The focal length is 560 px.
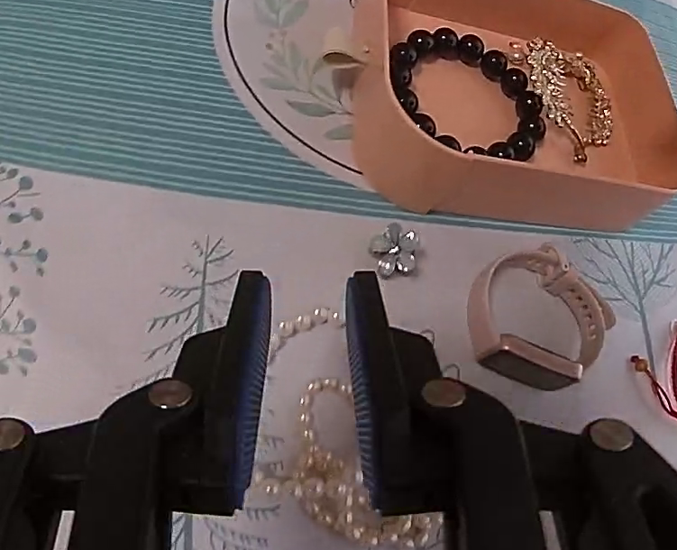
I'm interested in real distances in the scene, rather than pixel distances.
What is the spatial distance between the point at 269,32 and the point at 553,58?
0.519ft

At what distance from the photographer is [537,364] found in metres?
0.207

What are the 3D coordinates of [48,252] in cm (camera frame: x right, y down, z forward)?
(-11.1, -0.4, 19.5)

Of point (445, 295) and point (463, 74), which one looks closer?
point (445, 295)

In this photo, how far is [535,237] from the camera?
254mm

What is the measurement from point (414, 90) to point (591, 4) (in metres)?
0.125

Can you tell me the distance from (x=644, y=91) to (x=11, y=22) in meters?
0.348

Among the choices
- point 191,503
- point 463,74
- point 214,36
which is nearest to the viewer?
point 191,503

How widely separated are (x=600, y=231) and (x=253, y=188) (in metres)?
0.175

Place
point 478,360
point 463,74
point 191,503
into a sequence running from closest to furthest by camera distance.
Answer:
point 191,503
point 478,360
point 463,74

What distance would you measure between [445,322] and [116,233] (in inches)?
5.37

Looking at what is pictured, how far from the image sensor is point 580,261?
0.256 meters

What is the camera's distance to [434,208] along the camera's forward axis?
240 mm

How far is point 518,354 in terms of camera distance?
20.6cm

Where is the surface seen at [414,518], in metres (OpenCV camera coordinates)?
(0.029, 0.094, 0.196)

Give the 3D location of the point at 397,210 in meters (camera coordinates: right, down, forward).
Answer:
(0.026, -0.028, 0.241)

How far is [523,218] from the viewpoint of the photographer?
25.1 centimetres

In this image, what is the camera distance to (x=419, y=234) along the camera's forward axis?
0.784 ft

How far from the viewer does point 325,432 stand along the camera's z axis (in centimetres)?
20.1

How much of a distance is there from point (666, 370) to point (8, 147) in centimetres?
32.7

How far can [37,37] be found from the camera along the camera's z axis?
0.221 metres

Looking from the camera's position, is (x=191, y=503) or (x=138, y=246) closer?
(x=191, y=503)

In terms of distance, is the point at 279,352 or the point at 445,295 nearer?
the point at 279,352
